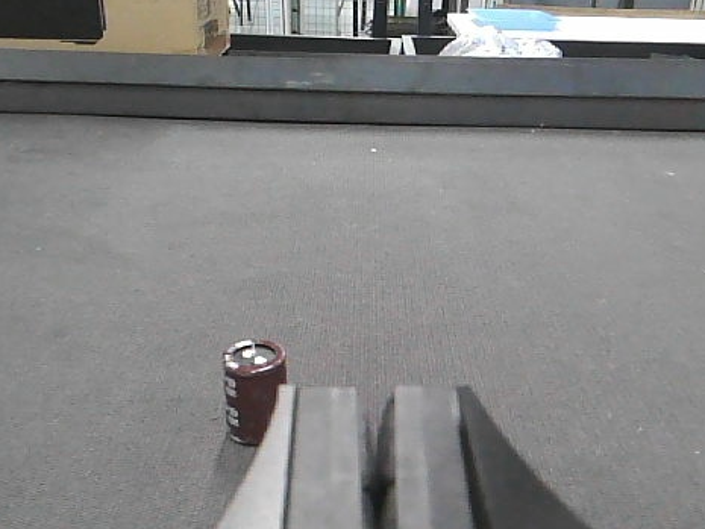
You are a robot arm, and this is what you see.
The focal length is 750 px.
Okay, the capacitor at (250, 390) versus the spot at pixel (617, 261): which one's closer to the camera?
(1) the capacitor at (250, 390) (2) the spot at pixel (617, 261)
1
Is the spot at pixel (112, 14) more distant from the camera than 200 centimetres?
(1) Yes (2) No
2
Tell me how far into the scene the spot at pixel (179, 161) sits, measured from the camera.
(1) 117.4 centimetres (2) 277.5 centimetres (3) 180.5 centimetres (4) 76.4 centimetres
4
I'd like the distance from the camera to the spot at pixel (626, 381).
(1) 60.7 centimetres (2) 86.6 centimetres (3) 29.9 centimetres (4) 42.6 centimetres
4
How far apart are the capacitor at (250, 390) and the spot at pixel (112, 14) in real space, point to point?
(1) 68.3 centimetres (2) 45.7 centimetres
1
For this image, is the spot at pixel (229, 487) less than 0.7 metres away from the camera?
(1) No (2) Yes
2
